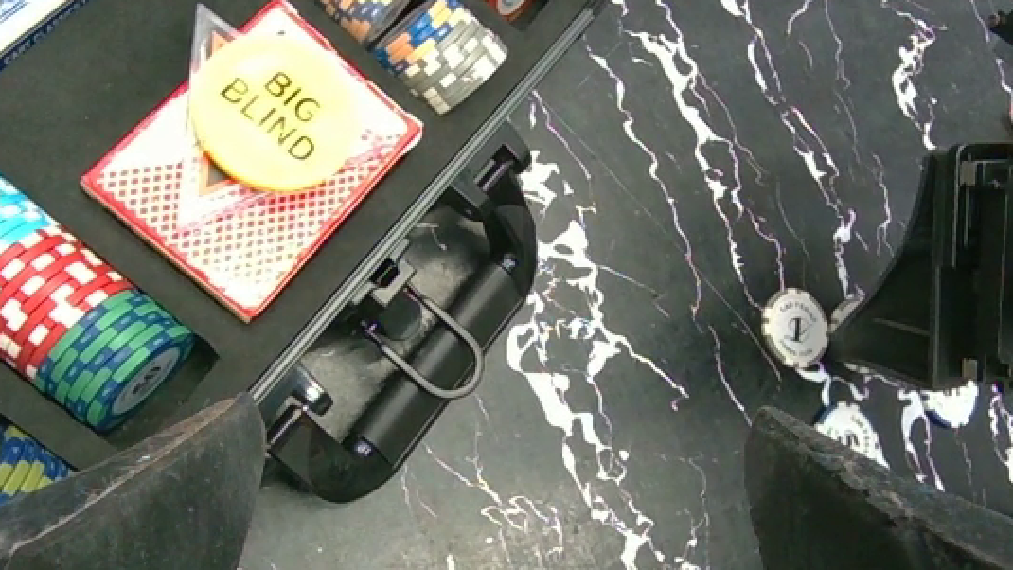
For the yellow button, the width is 1.9in.
